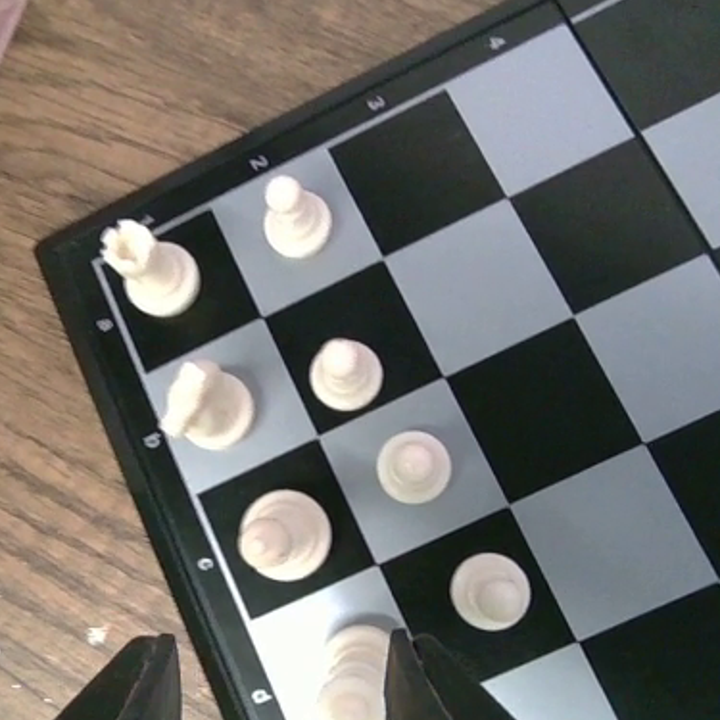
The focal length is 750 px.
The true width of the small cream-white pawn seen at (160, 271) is 0.6 inches.
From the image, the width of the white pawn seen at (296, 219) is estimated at 0.6 inches.
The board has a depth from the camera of 6.6 inches.
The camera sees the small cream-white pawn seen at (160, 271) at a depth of 6.7 inches.
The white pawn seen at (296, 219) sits 6.6 inches from the camera.
